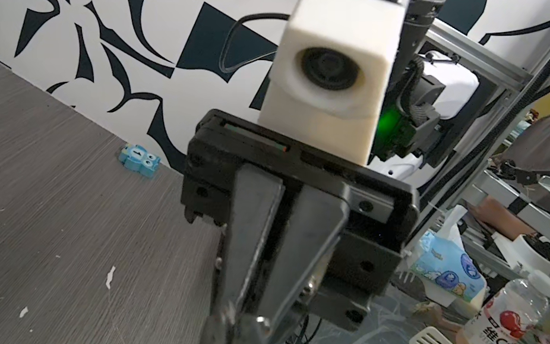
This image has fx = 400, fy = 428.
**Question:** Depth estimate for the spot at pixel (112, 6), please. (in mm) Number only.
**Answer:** 712

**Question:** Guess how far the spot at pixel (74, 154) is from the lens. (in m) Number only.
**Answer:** 0.65

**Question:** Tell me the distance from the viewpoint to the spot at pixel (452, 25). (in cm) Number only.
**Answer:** 68

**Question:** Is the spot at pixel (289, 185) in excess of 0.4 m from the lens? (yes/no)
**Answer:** No

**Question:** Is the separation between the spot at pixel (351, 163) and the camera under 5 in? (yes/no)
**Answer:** No

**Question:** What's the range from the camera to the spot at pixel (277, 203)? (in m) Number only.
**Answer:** 0.15

